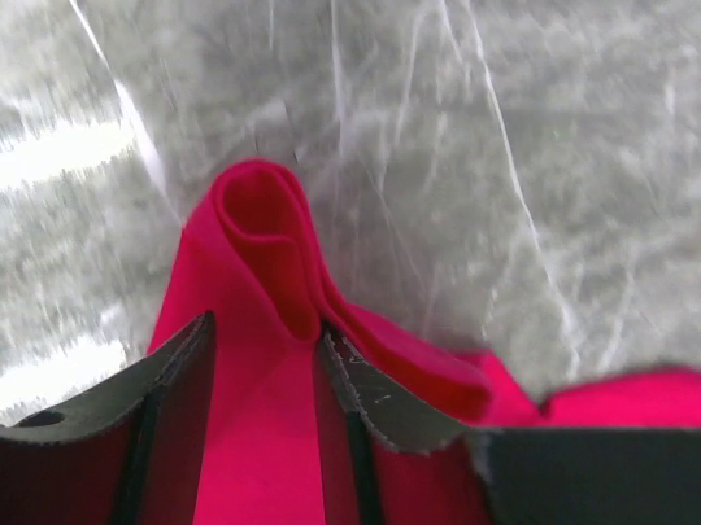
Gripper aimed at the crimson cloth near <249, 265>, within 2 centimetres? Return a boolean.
True
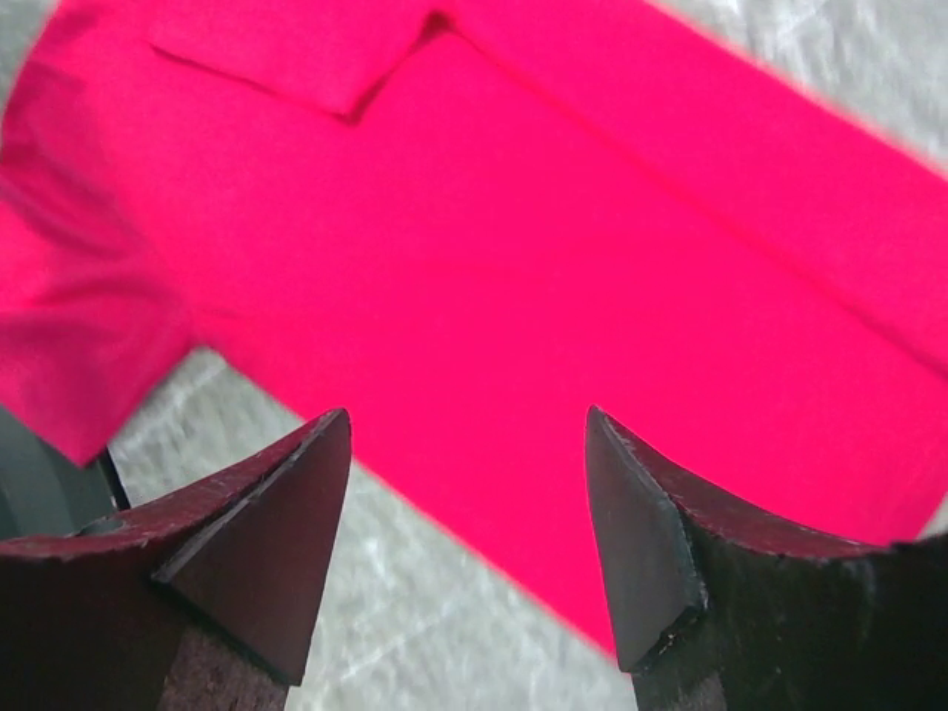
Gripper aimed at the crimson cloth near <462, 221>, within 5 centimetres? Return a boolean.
False
